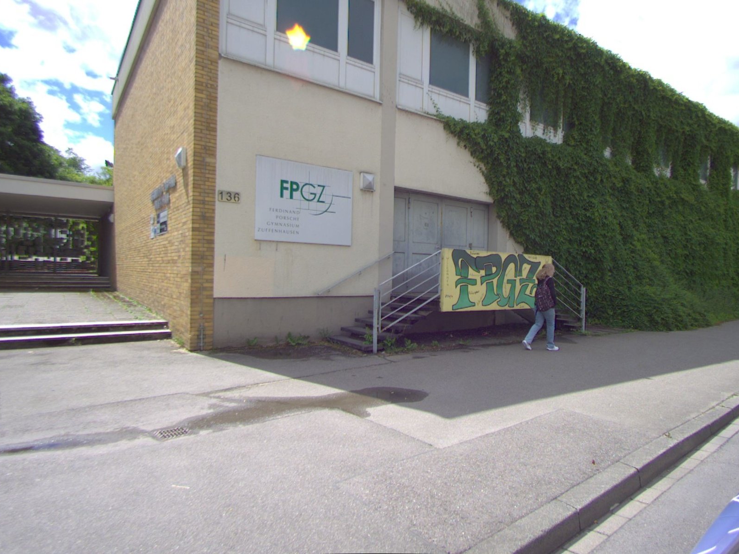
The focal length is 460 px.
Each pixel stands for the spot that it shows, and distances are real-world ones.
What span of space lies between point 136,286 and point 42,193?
26.7 feet

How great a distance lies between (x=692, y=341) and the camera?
35.0ft

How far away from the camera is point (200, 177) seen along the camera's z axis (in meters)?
7.61

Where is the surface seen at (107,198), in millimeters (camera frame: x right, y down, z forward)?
(-10515, -3021, 18603)

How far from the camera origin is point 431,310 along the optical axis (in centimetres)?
903

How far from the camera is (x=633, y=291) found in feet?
44.8

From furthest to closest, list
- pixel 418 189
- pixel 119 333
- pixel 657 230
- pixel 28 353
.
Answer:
1. pixel 657 230
2. pixel 418 189
3. pixel 119 333
4. pixel 28 353

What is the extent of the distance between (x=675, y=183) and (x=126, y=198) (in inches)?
754

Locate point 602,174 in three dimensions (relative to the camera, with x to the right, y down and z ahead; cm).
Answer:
(720, -305, 1402)

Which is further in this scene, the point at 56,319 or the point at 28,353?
the point at 56,319

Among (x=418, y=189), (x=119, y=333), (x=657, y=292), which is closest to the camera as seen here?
(x=119, y=333)

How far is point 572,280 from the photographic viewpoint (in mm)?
13333

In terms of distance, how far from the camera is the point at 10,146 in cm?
2803

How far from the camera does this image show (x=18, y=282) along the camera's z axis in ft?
57.9

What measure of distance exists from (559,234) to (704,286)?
30.2 feet

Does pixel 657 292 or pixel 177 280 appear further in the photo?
pixel 657 292

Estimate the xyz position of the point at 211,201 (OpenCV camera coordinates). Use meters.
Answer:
(-2.64, -1.22, 7.71)

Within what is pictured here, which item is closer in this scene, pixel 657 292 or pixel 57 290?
pixel 657 292

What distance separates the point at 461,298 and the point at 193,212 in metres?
5.04

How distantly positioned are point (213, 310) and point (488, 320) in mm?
6931

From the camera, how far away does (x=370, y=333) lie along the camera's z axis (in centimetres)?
820

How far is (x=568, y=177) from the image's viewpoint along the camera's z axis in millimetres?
13026

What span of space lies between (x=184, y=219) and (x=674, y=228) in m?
16.3
